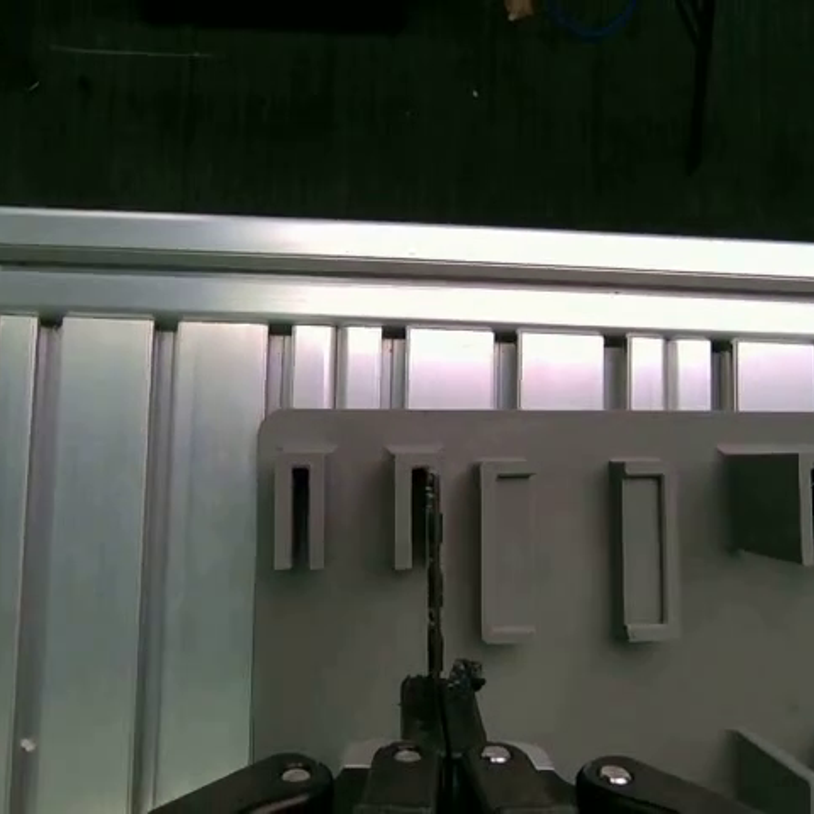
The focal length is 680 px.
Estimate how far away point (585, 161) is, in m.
1.045
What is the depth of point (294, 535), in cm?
20.4
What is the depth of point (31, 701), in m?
0.221
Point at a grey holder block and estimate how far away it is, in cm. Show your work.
Location: (641, 484)
Edges: (642, 459), (647, 642)
Size in the image = √((647 − 642)² + (642 − 459)²) = 183 px
True size ≈ 5.9 cm
Depth = focal length × true size ÷ size in the image = 680 × 5.9 ÷ 183 = 21.9 cm
